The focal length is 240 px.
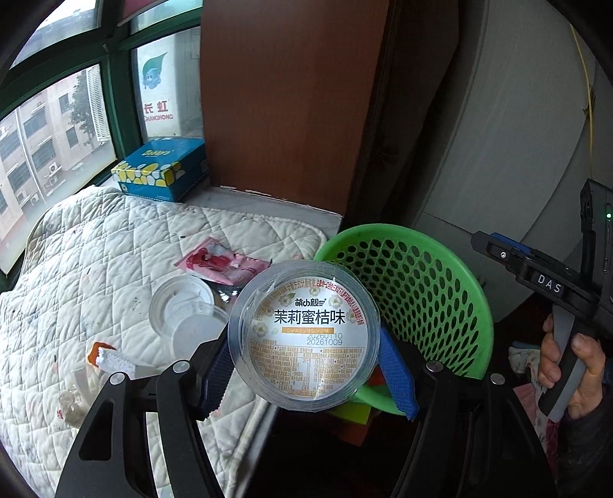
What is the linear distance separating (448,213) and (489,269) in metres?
0.31

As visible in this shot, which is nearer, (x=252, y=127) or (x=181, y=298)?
(x=181, y=298)

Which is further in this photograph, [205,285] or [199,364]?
[205,285]

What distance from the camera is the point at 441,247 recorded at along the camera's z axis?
328 millimetres

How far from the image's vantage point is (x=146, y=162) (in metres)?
0.40

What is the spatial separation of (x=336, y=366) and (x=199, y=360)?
56mm

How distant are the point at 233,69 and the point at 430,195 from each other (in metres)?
0.55

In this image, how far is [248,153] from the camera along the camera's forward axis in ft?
1.29

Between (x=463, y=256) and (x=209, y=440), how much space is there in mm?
810

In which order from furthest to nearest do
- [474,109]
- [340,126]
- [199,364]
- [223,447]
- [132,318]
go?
[474,109] → [340,126] → [132,318] → [223,447] → [199,364]

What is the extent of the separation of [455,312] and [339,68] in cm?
40.5

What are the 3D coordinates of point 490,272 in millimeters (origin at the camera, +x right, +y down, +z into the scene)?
(663, 42, 657)

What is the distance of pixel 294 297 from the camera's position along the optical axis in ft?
0.35

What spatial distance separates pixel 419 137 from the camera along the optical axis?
0.59 m

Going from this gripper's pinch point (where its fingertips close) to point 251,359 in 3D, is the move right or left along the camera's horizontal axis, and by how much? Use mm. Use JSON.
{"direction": "left", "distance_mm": 24}

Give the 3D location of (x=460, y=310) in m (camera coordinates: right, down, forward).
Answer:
(0.243, 0.079, 0.308)

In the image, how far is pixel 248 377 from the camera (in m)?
0.09

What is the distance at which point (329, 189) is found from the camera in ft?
1.33

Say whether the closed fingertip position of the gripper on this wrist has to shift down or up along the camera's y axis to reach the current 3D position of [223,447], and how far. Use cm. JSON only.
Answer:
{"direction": "down", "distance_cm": 16.1}

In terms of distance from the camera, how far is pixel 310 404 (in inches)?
3.61

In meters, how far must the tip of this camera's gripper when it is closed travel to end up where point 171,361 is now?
0.22

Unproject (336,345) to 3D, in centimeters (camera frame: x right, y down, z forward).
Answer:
(1.3, 3.6, 9.5)

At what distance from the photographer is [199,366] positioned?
0.07 meters

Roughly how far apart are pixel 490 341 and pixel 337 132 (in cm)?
37.1

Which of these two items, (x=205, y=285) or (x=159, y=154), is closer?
(x=205, y=285)

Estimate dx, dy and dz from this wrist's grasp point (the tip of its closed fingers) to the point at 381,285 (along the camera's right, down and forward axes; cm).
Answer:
(14.0, 1.1, 29.2)

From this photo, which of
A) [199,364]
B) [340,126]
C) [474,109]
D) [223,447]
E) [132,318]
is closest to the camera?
[199,364]
